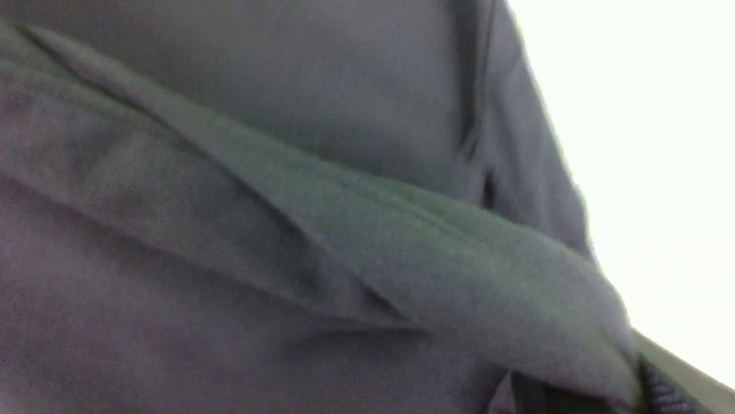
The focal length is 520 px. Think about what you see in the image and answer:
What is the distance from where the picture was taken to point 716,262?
7.62 inches

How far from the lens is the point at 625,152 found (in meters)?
0.176

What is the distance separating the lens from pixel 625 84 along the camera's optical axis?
0.568ft

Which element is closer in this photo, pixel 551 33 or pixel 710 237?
pixel 551 33

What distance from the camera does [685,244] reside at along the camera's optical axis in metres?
0.189

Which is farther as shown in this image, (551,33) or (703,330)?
(703,330)

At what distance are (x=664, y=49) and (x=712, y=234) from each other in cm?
7.0

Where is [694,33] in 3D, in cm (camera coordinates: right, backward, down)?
(10.7, -17.6, -6.2)

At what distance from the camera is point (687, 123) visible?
0.592 feet

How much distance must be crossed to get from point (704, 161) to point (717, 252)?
0.035 metres

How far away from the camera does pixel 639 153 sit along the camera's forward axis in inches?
6.98

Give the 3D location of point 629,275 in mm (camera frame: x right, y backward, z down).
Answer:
(88, -184, 21)

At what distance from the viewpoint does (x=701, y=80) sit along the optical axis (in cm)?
17.9

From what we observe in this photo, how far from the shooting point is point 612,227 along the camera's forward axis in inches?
7.05

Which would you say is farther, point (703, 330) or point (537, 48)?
point (703, 330)

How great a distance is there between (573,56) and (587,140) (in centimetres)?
2.8

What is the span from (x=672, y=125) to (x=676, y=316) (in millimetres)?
69

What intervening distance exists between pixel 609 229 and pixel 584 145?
3.1cm

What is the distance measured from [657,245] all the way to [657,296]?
0.062ft

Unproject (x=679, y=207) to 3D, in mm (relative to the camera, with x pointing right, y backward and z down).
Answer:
(106, -185, -3)

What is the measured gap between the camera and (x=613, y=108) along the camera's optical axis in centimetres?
17.3
